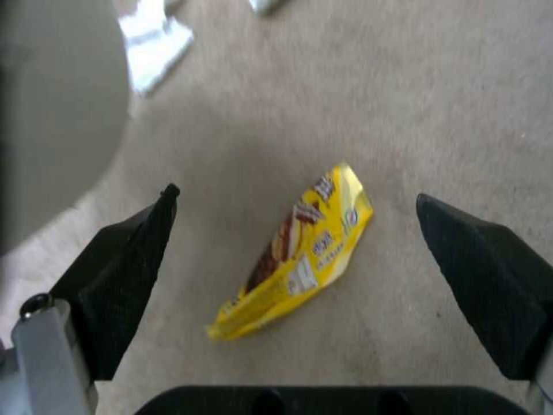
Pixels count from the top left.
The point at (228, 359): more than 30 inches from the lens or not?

no

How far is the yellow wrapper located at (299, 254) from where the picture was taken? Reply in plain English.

Seen from the camera, the yellow wrapper located at (299, 254) lies at a depth of 11 inches.

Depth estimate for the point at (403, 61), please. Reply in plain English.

The range from the camera to the point at (403, 61) is 13 inches.

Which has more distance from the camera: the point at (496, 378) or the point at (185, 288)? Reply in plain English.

Given the point at (185, 288) and the point at (496, 378), the farther one from the lens is the point at (185, 288).

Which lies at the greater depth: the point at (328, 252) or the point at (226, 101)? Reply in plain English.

Of the point at (328, 252) and the point at (226, 101), the one with the larger depth is the point at (226, 101).

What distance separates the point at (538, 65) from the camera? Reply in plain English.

The depth of the point at (538, 65) is 12 inches.

